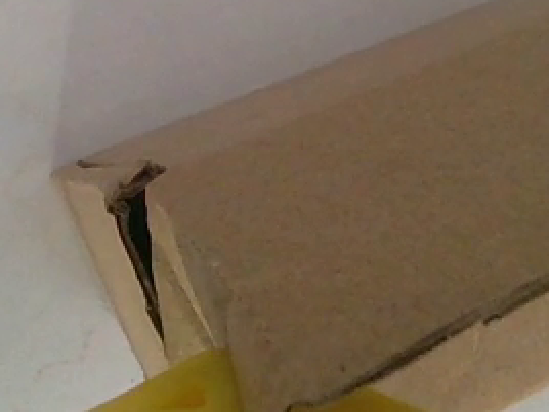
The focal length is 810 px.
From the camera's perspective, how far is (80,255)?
25.8cm

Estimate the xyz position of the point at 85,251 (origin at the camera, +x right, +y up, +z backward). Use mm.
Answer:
(-60, -14, -258)

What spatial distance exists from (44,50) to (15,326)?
8.6 centimetres

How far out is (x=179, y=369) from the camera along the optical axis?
0.294 feet

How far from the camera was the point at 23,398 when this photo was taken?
257 millimetres

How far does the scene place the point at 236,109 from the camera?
25.7 cm

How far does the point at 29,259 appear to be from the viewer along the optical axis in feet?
0.83

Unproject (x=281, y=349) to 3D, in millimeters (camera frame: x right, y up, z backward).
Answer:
(1, -14, -80)

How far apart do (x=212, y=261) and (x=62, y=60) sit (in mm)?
175

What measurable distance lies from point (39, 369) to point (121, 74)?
3.78 inches

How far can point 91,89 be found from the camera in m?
0.25

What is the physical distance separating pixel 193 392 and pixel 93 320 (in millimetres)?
185

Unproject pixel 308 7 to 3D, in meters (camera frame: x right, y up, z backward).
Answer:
(0.012, 0.069, -0.273)

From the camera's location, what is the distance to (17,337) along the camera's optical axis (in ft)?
0.83

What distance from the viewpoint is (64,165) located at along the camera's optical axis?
253 millimetres

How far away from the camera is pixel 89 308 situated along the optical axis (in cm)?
26.0
